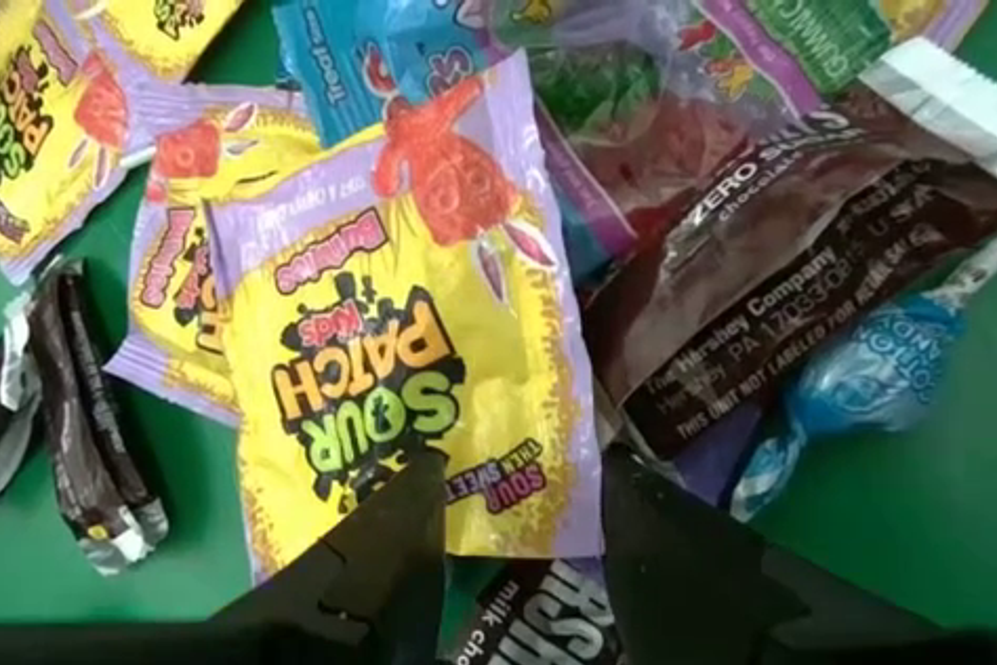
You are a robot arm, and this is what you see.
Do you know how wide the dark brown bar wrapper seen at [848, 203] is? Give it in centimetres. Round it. Looks like 3 centimeters.
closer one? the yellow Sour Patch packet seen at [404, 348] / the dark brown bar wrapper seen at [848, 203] Closer: the dark brown bar wrapper
